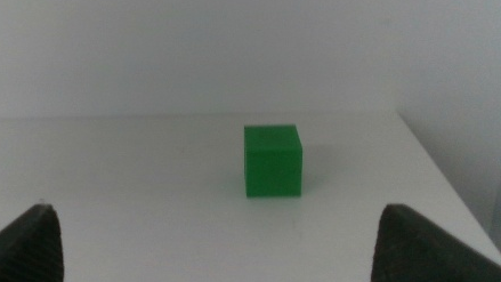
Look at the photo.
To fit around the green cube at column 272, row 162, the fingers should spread 5.1 centimeters.
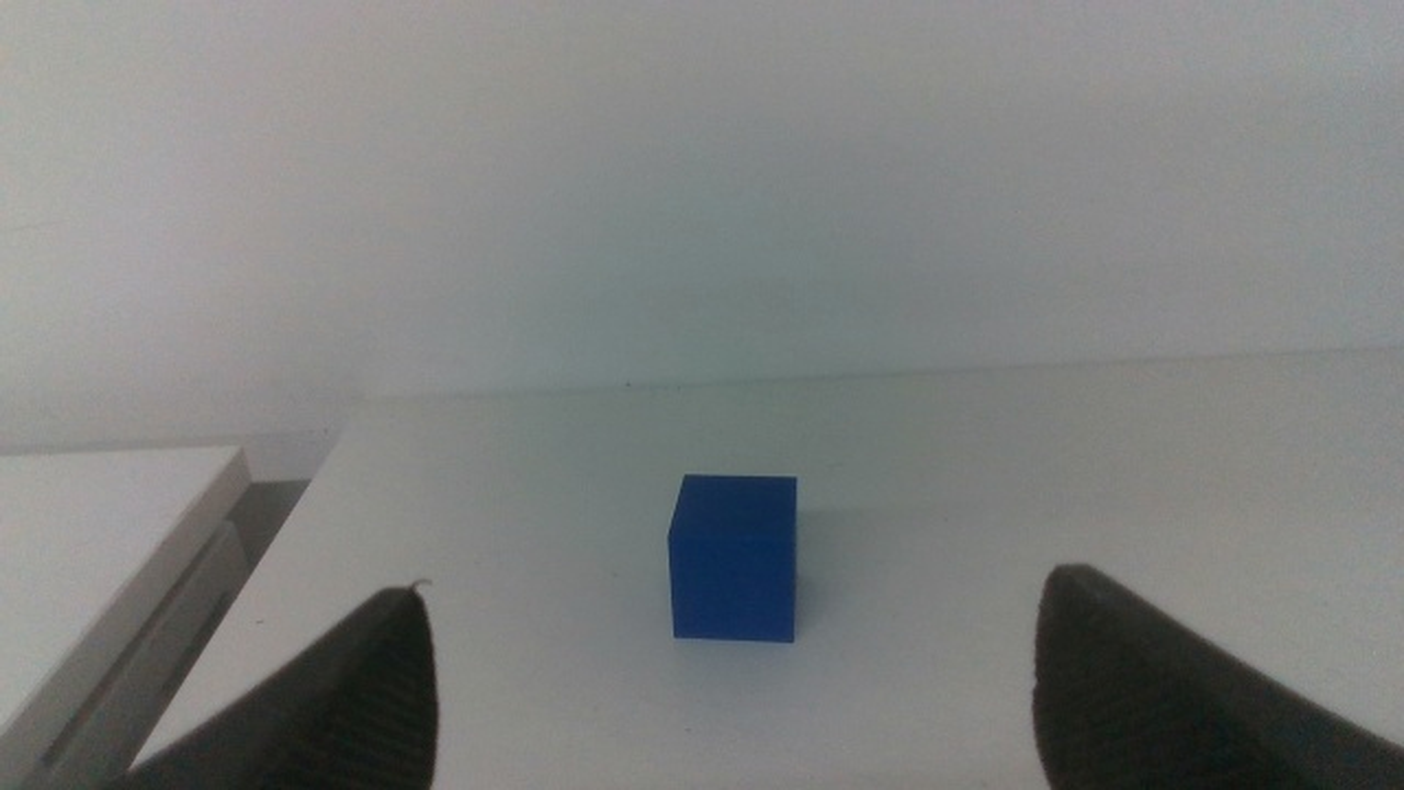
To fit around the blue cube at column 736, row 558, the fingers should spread 5.0 centimeters.
